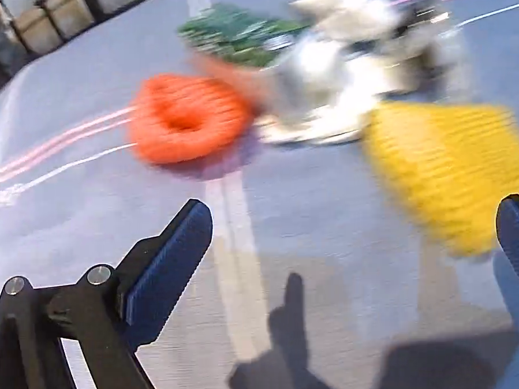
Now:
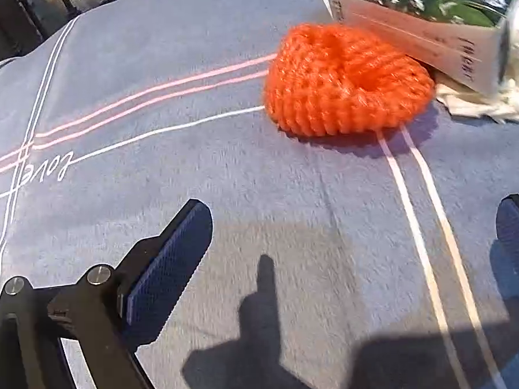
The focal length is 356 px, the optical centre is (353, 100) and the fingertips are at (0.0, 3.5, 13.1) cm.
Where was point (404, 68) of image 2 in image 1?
[220, 106]
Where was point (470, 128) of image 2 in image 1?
[282, 153]
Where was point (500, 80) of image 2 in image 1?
[298, 110]
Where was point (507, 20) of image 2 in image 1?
[290, 58]
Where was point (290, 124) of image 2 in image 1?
[142, 156]
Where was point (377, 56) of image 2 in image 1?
[199, 98]
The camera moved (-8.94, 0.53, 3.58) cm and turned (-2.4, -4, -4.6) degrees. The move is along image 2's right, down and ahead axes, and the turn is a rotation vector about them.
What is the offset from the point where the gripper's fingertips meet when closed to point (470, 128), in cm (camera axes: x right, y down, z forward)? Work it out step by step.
In image 1: (282, 153)
Lens distortion: small
Without the rotation = (282, 153) rotated by (2.4, 4, 4.6) degrees = (304, 133)
Shift in x = 304 - 470 = -166 px
Pixels from centre = 304 - 353 = -49 px
Depth = (focal length · move right - pixels from centre · move ahead) / shift = (356 · (-8.94) - (-49) · 3.58) / (-166) = (-3182.64 - (-175.42)) / (-166) = -3007.22 / (-166) = 18.1 cm
Right of the camera ≈ 6.2 cm
Down from the camera ≈ 1.5 cm
From the fingertips = (right, down, depth) - fingertips = (6.2, 1.5, 18.1) - (0.0, 3.5, 13.1) = (6.2, -2.0, 5.0) cm
Would closing now pinch that exact spot? no
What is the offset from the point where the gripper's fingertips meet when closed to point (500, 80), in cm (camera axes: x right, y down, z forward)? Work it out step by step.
In image 1: (298, 110)
Lens distortion: small
Without the rotation = (298, 110) rotated by (2.4, 4, 4.6) degrees = (323, 92)
Shift in x = 323 - 500 = -177 px
Pixels from centre = 323 - 353 = -30 px
Depth = (focal length · move right - pixels from centre · move ahead) / shift = (356 · (-8.94) - (-30) · 3.58) / (-177) = (-3182.64 - (-107.4)) / (-177) = -3075.24 / (-177) = 17.4 cm
Right of the camera ≈ 7.6 cm
Down from the camera ≈ -1.0 cm
From the fingertips = (right, down, depth) - fingertips = (7.6, -1.0, 17.4) - (0.0, 3.5, 13.1) = (7.6, -4.5, 4.3) cm
Would closing now pinch that exact spot? no
